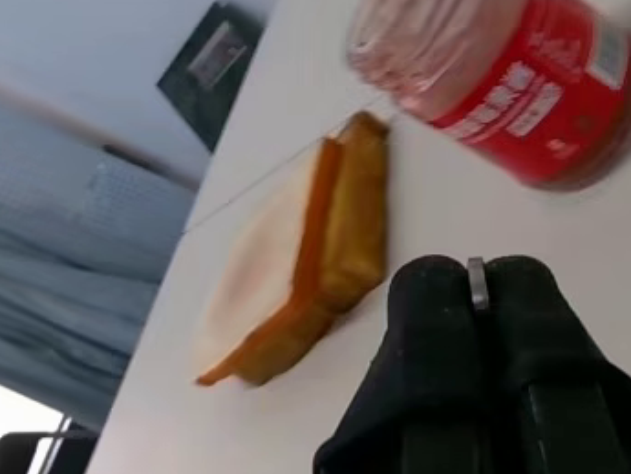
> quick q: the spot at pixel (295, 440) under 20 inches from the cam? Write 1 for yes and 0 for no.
1
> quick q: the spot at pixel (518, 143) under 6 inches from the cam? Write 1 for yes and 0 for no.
0
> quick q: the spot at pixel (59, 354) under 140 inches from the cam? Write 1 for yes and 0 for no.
1
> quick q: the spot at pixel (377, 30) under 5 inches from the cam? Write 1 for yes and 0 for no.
0
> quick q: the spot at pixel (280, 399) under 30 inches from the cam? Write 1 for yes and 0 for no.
1
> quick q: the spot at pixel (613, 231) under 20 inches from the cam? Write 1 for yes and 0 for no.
1
